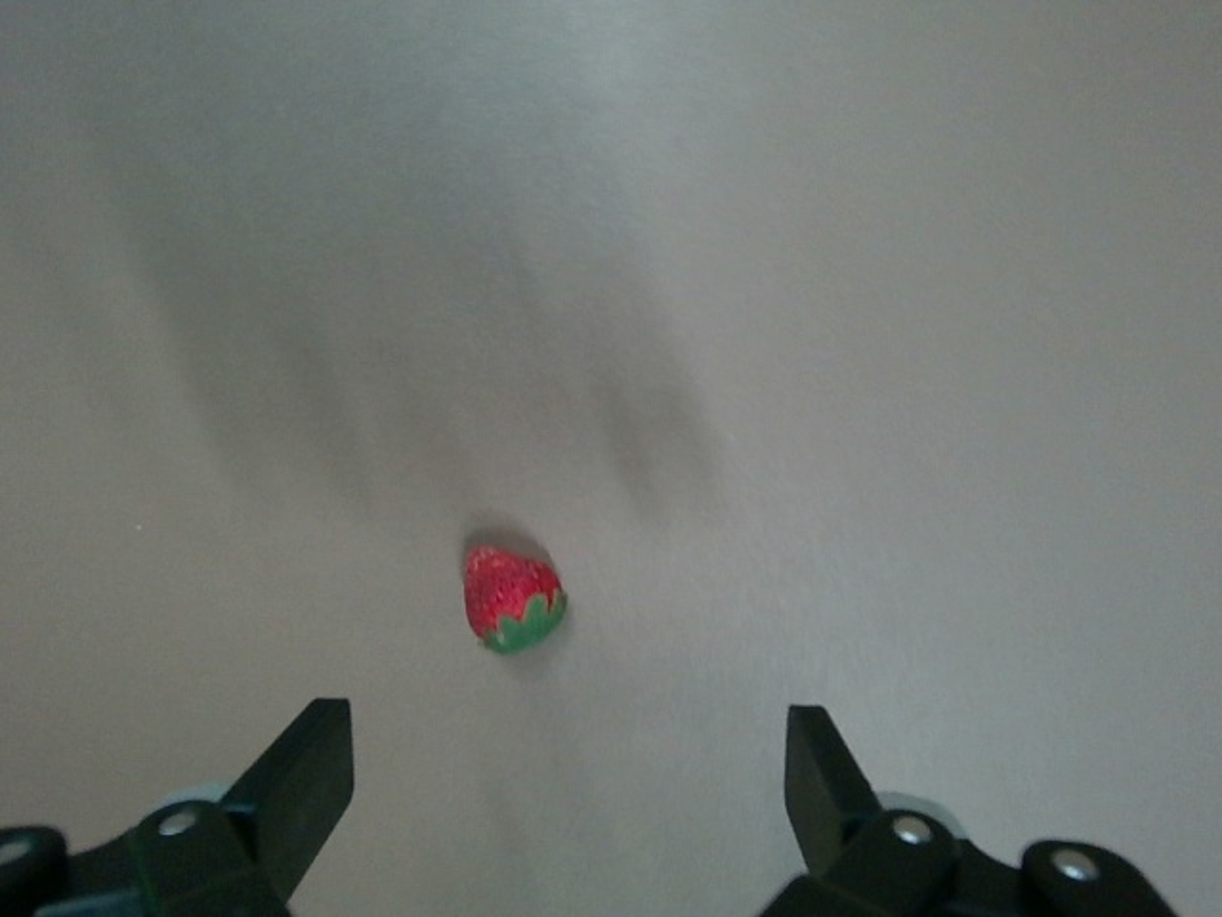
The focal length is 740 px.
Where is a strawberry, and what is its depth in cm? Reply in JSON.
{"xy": [516, 597], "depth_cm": 22.2}
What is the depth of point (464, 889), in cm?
25.8
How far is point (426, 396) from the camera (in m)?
0.243
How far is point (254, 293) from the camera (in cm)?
24.1
